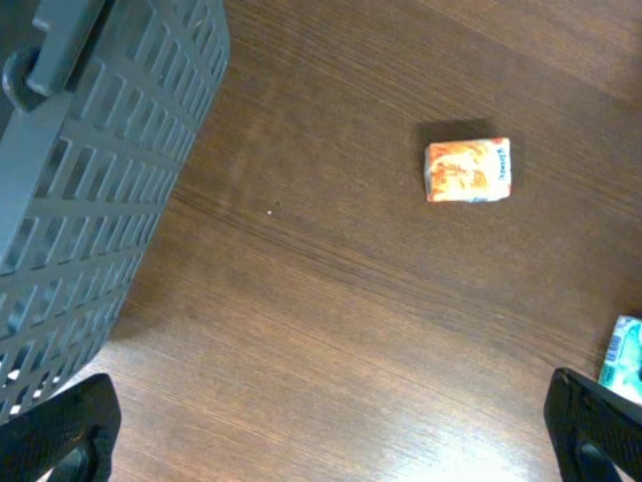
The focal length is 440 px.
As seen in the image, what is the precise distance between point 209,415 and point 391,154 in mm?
310

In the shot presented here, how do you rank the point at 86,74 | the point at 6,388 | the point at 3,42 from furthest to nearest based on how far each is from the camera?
the point at 3,42 → the point at 6,388 → the point at 86,74

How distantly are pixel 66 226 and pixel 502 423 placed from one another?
16.33 inches

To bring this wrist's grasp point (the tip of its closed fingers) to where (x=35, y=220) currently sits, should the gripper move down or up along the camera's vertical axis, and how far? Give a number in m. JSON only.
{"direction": "up", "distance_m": 0.043}

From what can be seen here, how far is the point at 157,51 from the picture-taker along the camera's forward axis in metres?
0.241

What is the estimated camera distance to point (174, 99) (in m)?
0.302

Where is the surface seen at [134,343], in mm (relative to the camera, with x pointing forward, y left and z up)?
(425, 180, -99)

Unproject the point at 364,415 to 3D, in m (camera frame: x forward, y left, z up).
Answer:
(0.425, -0.043, -0.172)

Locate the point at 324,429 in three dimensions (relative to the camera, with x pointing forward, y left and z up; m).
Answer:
(0.426, -0.004, -0.185)

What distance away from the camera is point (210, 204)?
0.420 meters

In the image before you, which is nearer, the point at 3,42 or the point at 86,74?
the point at 86,74

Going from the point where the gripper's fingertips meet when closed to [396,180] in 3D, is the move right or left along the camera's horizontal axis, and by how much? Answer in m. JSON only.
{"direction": "right", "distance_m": 0.071}

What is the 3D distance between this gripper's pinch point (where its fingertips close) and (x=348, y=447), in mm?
373

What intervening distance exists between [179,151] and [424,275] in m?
0.252

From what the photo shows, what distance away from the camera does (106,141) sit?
0.744 feet

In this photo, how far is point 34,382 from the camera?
277mm

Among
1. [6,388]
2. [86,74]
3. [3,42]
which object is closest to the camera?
[86,74]

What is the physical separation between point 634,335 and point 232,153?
42.4cm

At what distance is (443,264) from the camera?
420mm

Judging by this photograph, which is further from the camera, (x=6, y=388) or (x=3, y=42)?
(x=3, y=42)

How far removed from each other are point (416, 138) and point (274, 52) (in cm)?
15.9

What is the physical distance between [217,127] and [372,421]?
322mm

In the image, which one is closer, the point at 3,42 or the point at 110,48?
the point at 110,48

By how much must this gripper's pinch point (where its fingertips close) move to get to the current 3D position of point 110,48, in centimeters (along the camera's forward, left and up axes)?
(9.8, 9.5, 11.8)

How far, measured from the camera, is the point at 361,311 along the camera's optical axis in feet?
1.384

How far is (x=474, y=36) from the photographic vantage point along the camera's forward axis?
415 millimetres

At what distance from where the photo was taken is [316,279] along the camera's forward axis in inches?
16.59
